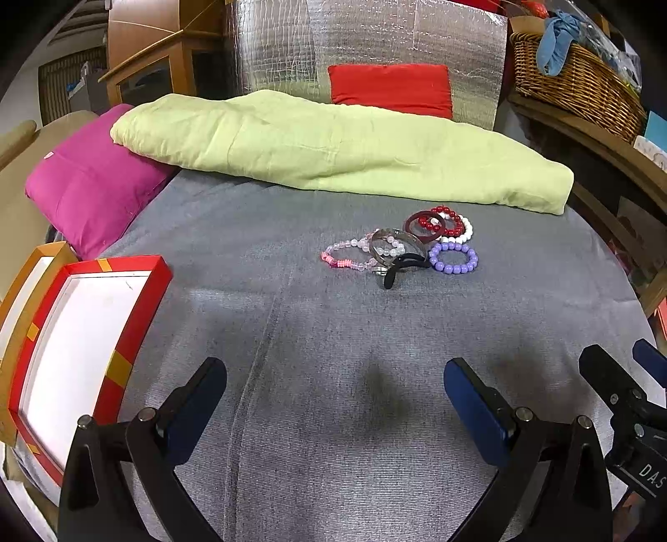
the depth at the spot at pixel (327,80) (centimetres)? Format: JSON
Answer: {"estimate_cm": 68.3}
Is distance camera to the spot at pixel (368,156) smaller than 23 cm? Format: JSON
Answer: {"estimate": false}
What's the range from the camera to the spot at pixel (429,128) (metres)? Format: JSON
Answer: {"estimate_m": 0.367}
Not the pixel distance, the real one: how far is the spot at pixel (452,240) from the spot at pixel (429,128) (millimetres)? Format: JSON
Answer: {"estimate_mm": 246}
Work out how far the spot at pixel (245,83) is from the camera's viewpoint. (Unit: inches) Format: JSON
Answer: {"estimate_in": 27.2}
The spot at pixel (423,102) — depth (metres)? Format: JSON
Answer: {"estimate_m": 0.619}
